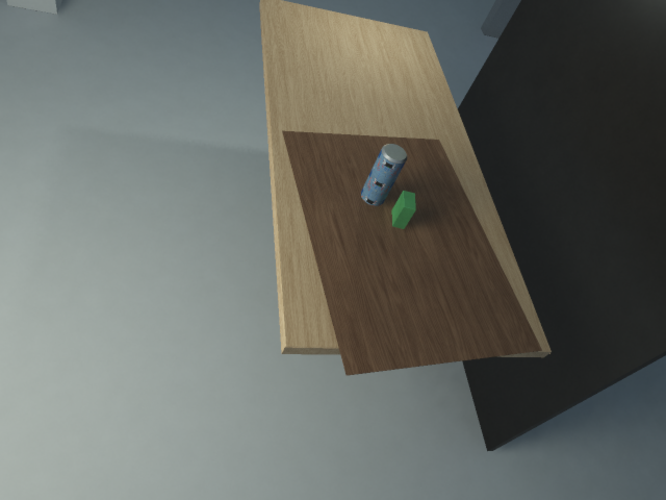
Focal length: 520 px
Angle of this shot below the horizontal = 50°
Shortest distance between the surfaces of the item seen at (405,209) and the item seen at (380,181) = 0.9 inches
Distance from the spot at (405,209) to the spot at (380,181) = 2.9 inches
